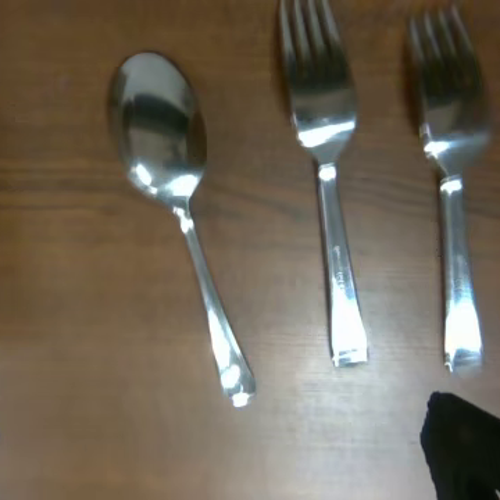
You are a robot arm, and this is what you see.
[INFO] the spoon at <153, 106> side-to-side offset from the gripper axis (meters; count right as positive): -0.02
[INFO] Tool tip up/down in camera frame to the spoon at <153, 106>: up
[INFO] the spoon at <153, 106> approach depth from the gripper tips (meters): 0.14
